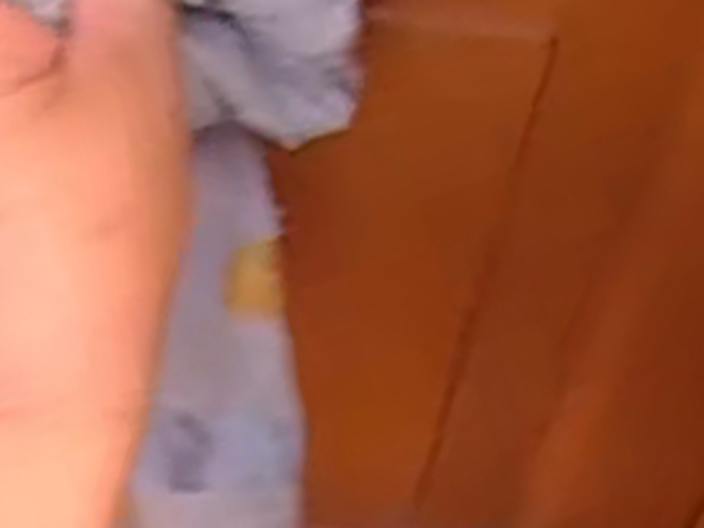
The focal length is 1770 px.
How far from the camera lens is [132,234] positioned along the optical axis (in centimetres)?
34.3

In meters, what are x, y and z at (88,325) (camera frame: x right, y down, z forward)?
(-0.050, 0.012, 0.337)

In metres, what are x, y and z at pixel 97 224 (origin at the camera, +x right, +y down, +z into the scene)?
(-0.049, -0.008, 0.337)

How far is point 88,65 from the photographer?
1.142 ft

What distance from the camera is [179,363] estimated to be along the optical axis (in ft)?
1.474

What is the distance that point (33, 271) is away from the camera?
333mm

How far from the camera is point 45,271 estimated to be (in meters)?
0.334

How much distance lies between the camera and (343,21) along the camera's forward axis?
36.9cm

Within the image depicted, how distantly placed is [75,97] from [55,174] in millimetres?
17

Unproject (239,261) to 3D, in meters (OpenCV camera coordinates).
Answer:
(-0.028, -0.001, 0.445)

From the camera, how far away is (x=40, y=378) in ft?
1.099

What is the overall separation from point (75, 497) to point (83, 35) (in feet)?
0.300

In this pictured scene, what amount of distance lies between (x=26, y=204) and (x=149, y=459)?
0.429 ft

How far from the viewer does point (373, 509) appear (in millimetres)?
700

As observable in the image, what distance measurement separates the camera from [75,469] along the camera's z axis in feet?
1.112
